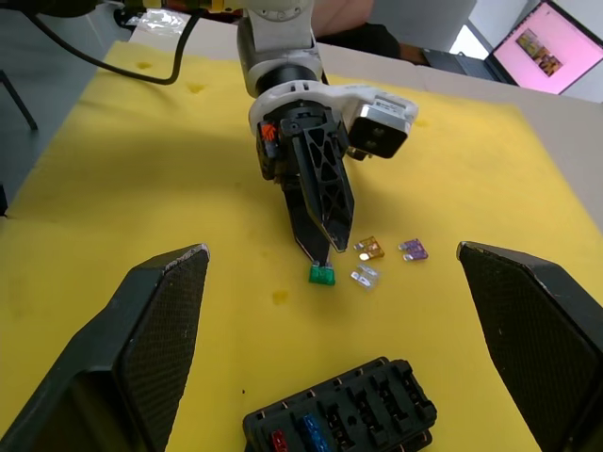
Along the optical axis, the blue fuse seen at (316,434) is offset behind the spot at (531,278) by 9.4 centimeters.
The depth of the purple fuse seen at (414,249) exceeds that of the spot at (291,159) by 5.8 centimeters.
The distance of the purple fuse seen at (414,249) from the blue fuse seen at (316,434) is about 16.6 centimeters.
